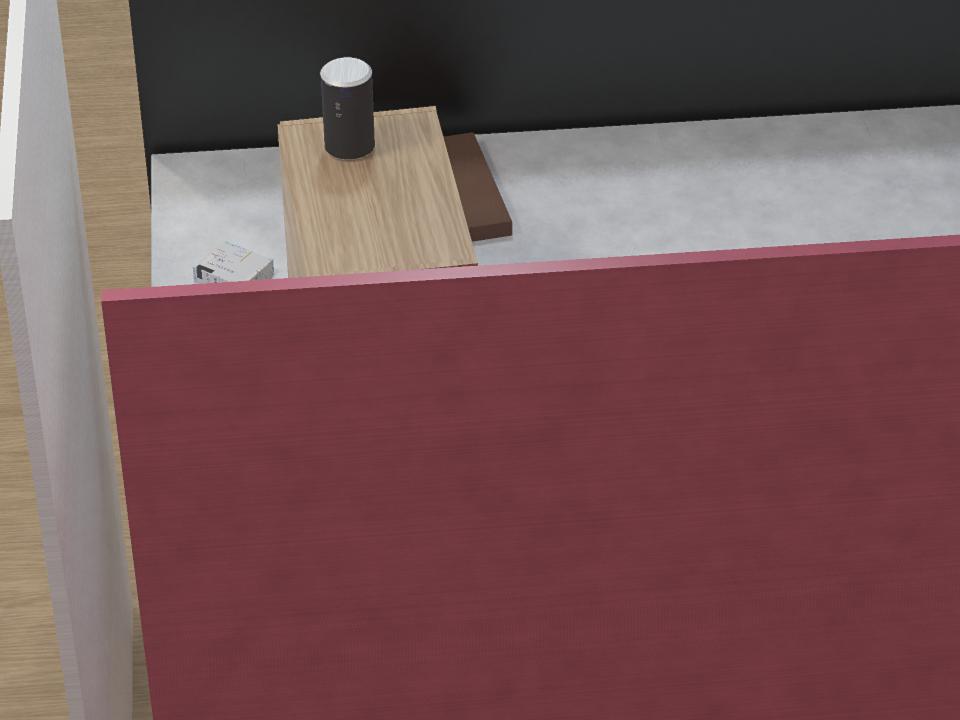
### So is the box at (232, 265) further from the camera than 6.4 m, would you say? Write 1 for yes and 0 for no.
0

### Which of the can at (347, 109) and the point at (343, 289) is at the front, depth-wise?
the point at (343, 289)

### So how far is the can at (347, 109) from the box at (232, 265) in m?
about 0.41 m

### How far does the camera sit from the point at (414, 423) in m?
about 3.08 m

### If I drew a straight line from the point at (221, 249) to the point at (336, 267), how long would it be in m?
about 0.51 m

